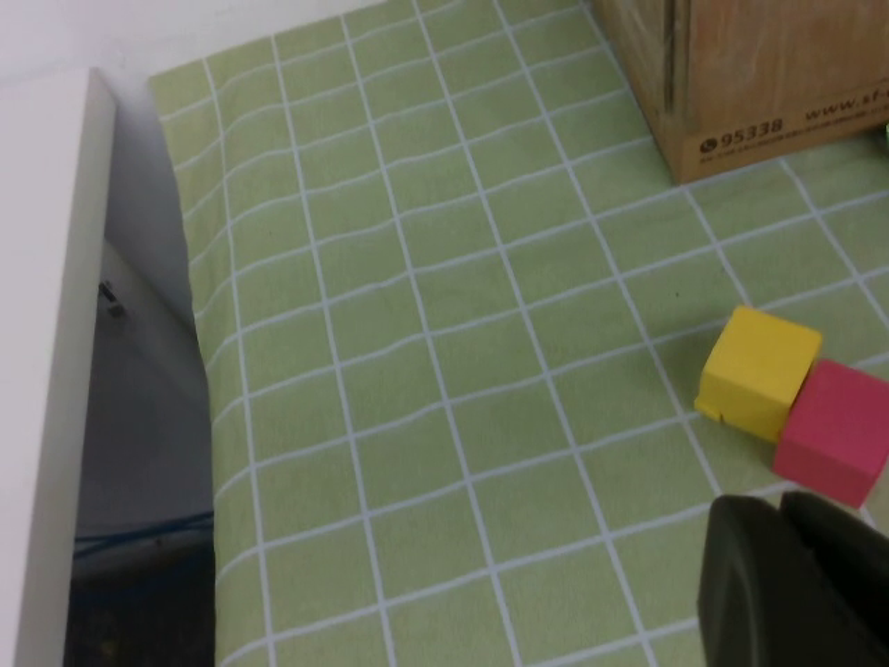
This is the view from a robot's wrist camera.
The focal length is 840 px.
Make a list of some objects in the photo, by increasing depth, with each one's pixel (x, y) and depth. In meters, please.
1. red block: [834, 442], 0.309 m
2. yellow block: [759, 364], 0.332 m
3. brown cardboard box: [720, 85], 0.374 m

